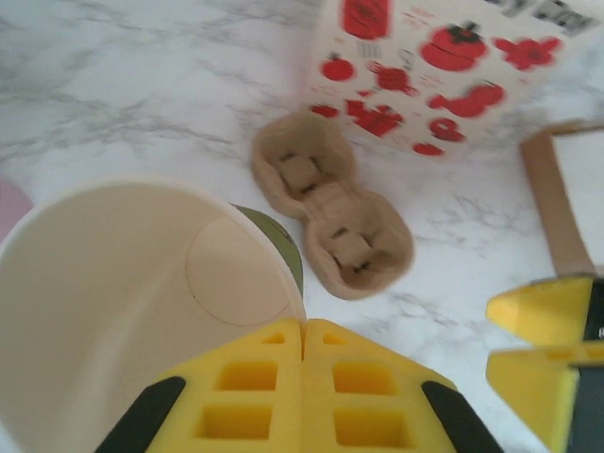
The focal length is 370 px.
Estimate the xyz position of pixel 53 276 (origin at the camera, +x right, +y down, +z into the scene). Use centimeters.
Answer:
(-8.2, 1.7, 12.1)

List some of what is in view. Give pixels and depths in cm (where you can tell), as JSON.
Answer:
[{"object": "cup carrier", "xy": [330, 217], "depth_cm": 39.6}, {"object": "greenish cup", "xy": [285, 247]}]

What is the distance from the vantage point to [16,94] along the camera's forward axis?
1.520ft

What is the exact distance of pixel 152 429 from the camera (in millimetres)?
50

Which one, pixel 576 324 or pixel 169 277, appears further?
pixel 576 324

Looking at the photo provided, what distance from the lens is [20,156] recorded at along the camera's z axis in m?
0.446

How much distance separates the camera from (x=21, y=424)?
107 millimetres

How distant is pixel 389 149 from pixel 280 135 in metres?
0.167

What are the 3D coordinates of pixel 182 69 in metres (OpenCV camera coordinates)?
(-0.160, -0.210, 0.497)

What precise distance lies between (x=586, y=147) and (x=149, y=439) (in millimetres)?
630

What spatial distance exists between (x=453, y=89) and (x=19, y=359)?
15.62 inches

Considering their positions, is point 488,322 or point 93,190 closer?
point 93,190

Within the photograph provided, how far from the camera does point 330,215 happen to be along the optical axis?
0.394 meters

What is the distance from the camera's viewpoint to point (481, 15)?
286 mm

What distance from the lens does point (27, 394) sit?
0.371ft

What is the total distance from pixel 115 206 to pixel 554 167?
0.524 metres

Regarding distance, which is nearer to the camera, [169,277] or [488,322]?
[169,277]

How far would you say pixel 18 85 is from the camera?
1.529 feet
